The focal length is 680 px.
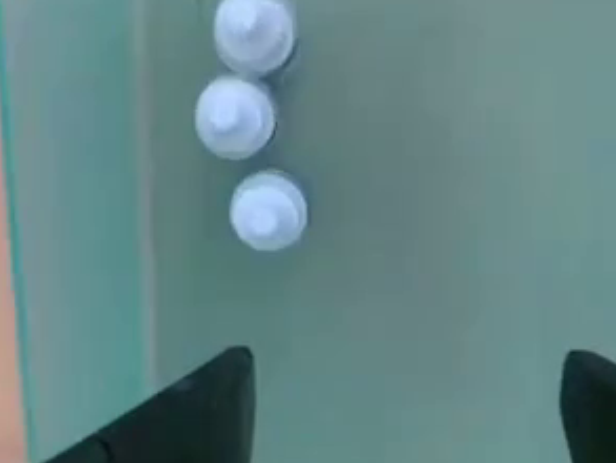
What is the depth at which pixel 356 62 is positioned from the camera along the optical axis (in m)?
0.186

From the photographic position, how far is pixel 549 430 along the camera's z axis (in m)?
0.196

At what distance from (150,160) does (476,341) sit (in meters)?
0.105

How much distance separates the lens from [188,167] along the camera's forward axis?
191 mm

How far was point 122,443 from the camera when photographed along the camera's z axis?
7.3 cm

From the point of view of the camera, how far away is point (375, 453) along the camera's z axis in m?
0.199

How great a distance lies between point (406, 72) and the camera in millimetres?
186

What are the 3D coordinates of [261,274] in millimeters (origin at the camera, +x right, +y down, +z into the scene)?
(-13, 12, 194)

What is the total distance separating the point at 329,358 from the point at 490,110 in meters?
0.083

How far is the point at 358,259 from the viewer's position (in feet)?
0.631

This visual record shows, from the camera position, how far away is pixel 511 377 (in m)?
0.195

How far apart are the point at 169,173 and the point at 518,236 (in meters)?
0.098

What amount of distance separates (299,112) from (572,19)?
7.7 cm

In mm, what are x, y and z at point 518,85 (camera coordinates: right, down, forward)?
(57, -39, 185)

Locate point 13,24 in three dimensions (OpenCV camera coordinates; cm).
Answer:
(-7.7, -5.4, 18.8)

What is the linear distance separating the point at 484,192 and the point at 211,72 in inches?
3.18

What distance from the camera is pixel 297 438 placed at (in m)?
0.200

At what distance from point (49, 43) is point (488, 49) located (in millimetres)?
116
